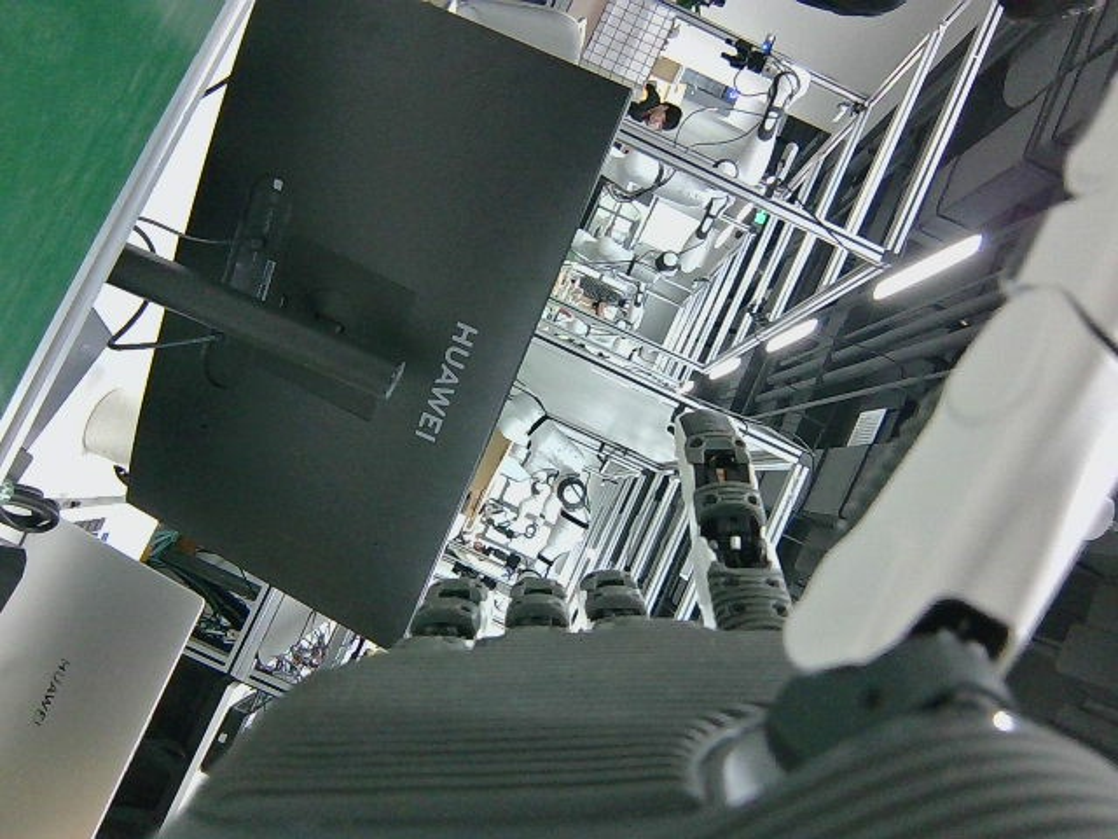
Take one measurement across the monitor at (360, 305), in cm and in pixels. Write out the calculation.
Actual size ≈ 30.3 cm
Endpoints: (212, 244), (516, 370)
Size in the image = √((516 − 212)² + (370 − 244)²) = 329 px
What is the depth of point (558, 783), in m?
0.078
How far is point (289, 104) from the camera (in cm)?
67.8
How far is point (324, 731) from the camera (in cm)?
8.6
